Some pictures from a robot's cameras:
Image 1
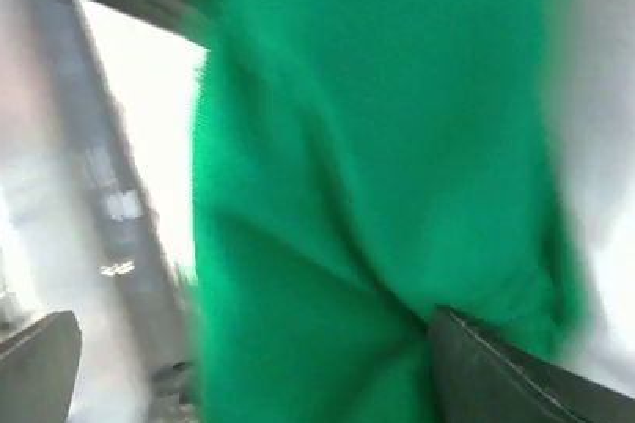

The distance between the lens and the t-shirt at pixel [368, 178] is four inches.
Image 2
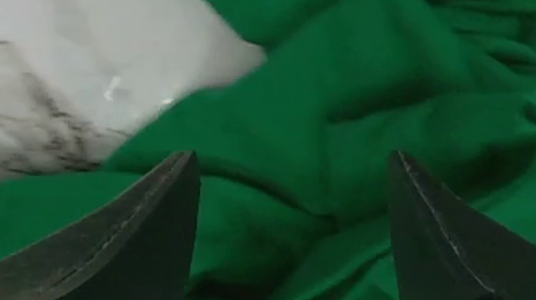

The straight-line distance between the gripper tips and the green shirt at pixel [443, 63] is three inches.
